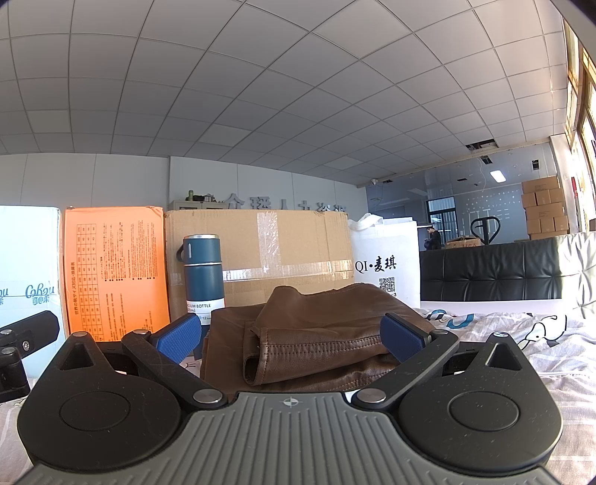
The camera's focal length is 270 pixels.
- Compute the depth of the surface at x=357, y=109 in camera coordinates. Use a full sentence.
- The surface at x=357, y=109 has a depth from the camera of 281.2 centimeters.
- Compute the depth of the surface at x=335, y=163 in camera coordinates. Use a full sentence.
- The surface at x=335, y=163 has a depth from the camera of 458.3 centimeters.
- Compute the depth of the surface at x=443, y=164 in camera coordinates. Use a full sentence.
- The surface at x=443, y=164 has a depth from the camera of 445.9 centimeters.
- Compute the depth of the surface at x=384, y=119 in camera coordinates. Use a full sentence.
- The surface at x=384, y=119 has a depth from the camera of 301.2 centimeters.
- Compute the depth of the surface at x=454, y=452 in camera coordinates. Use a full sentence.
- The surface at x=454, y=452 has a depth from the camera of 3.5 centimeters.
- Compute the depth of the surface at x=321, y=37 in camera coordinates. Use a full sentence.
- The surface at x=321, y=37 has a depth from the camera of 167.9 centimeters.
